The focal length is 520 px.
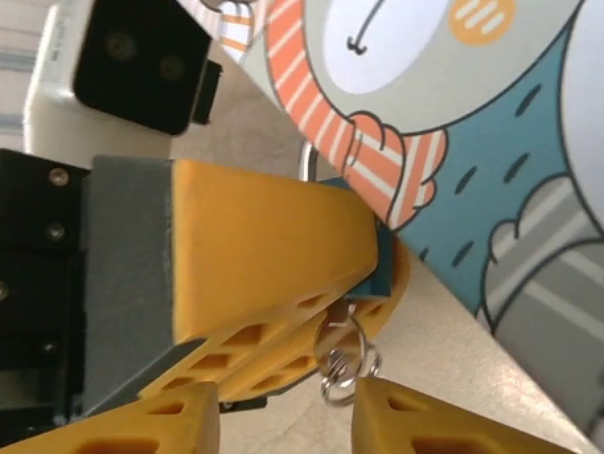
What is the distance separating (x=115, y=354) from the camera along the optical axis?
4.18 inches

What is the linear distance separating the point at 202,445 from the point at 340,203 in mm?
48

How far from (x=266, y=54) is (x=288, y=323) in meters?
0.051

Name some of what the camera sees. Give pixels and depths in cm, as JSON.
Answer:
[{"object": "key", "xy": [342, 359], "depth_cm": 11.1}]

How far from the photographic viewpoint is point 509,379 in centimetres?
14.7

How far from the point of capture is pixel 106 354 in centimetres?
10.9

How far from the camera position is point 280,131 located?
232mm

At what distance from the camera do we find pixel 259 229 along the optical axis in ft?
0.312

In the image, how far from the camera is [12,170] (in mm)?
125

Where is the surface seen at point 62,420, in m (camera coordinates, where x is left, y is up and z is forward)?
(0.058, -0.046, 0.123)

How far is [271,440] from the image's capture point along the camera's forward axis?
248mm

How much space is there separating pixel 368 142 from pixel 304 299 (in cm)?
3.9

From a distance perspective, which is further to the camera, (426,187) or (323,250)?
(323,250)

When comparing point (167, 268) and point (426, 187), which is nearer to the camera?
point (426, 187)

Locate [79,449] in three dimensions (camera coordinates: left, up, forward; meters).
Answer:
(0.030, -0.030, 0.070)

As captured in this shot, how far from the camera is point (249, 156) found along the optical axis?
10.05 inches

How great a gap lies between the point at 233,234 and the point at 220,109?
0.197 meters
